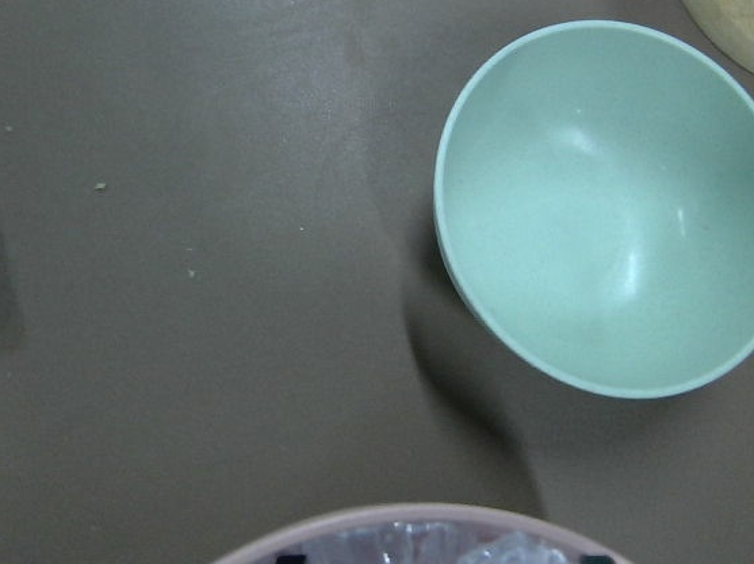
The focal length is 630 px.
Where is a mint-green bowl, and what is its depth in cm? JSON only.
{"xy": [617, 218], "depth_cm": 27.3}
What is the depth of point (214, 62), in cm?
26.6
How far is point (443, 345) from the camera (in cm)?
25.6
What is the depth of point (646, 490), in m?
0.26
